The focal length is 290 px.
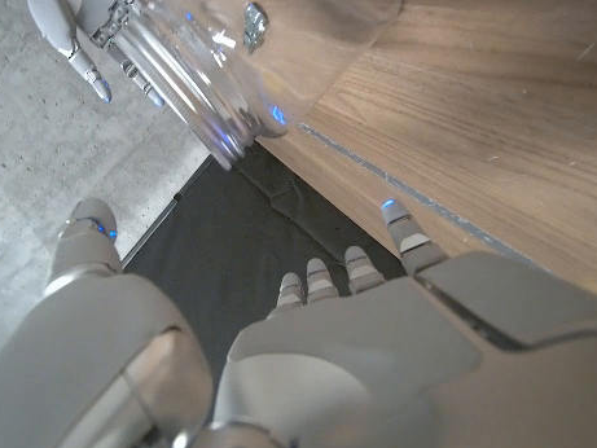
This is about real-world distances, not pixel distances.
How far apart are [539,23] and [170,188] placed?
105.2 centimetres

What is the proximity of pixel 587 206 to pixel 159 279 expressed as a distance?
89.7cm

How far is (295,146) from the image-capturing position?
22.24 inches

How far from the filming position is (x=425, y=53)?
187mm

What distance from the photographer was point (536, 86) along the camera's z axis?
0.153m

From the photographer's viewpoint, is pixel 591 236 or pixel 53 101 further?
pixel 53 101

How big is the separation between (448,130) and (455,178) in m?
0.046

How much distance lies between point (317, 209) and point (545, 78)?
53.8cm

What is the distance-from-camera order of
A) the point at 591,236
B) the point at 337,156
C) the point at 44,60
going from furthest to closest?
the point at 44,60 → the point at 337,156 → the point at 591,236

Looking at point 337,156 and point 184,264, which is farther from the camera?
point 184,264

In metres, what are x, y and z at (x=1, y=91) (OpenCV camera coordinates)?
(-0.792, -0.328, 0.668)

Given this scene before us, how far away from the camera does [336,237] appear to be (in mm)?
631

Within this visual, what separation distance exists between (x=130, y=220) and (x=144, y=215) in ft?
0.182

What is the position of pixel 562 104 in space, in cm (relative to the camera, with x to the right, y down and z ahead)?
(11.7, -4.9, 15.1)

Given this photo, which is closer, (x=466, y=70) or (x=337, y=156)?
(x=466, y=70)

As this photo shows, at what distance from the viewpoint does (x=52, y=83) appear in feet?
2.332

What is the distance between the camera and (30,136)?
2.437 ft

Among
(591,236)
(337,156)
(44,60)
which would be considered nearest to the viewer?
(591,236)

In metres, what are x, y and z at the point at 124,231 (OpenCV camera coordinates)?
(-0.670, 0.025, 1.023)

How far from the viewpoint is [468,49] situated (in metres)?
0.165

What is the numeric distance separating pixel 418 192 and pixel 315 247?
348 millimetres

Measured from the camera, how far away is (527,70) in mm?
151

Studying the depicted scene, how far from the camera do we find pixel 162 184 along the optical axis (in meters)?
0.995
